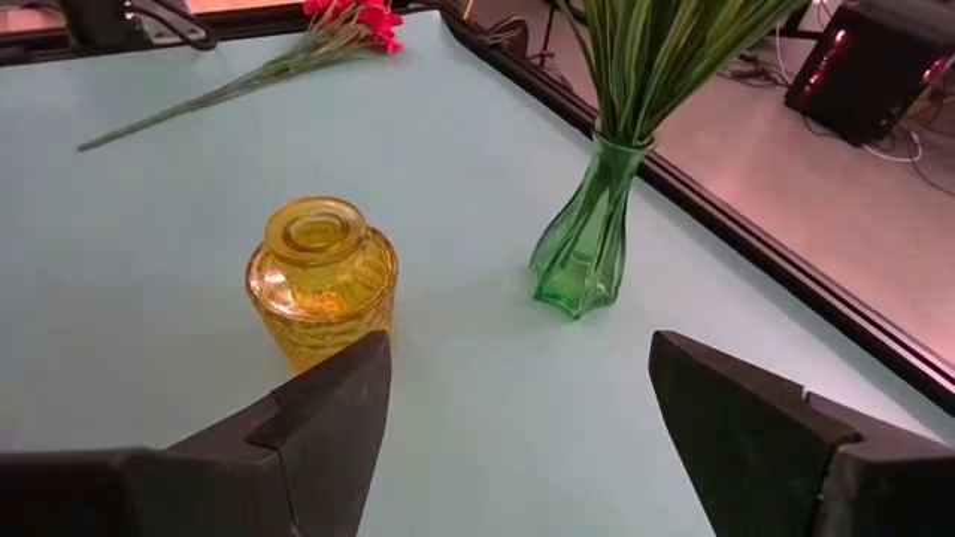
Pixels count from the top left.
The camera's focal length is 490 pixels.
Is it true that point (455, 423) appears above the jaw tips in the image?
no
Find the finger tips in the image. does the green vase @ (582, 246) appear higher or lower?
higher
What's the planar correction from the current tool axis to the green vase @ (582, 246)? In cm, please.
right: 4.8 centimeters, down: 3.7 centimeters
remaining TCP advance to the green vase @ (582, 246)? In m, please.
0.189 meters
